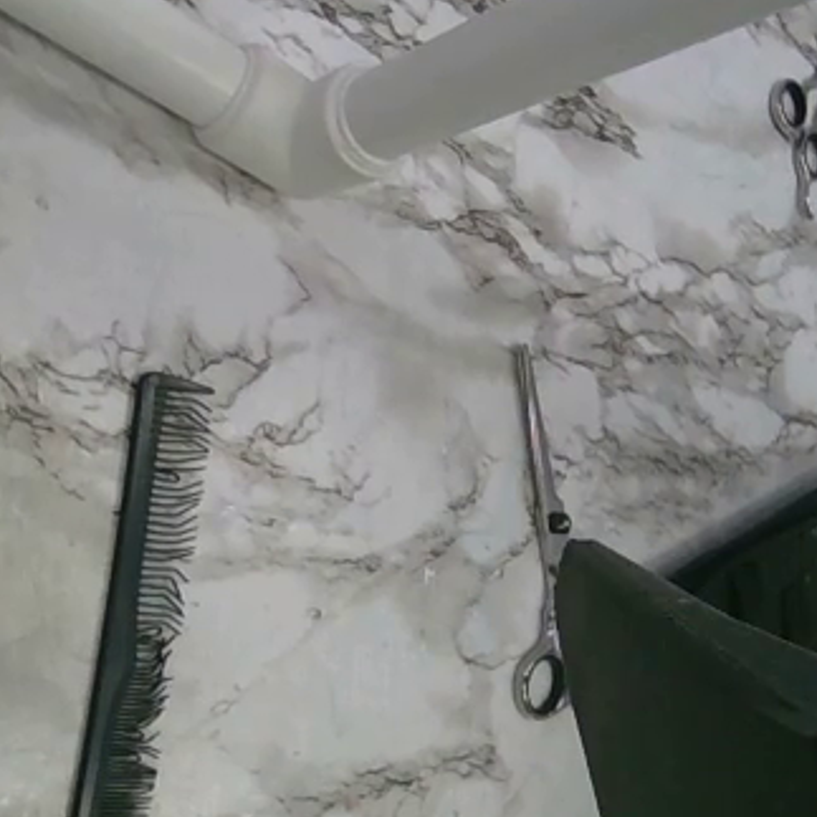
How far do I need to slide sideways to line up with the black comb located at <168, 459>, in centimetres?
I'd say 3.3 centimetres to the left.
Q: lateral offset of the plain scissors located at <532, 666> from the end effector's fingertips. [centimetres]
9.7 centimetres to the right, approximately.
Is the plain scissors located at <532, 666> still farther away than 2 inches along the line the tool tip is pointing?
yes
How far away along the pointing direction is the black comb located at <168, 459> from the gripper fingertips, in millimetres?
The black comb located at <168, 459>: 106 millimetres.
